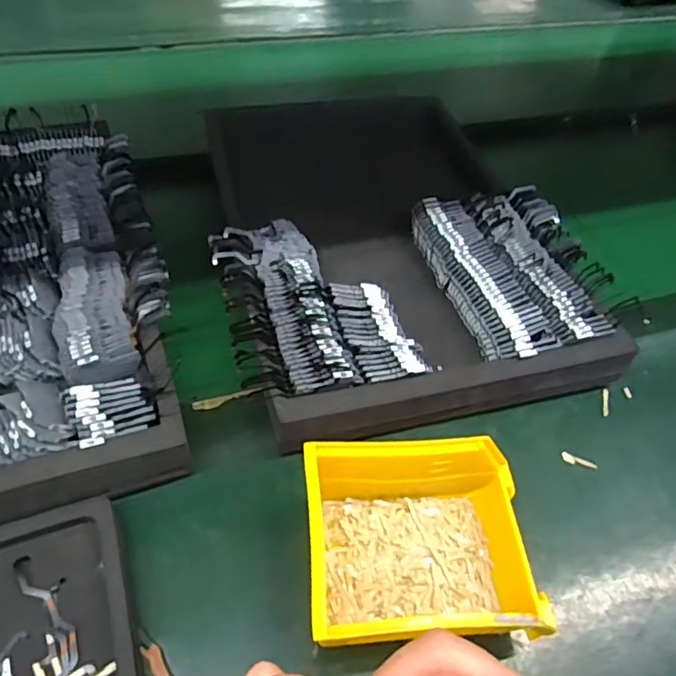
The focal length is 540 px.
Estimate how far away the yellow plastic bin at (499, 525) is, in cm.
33.1
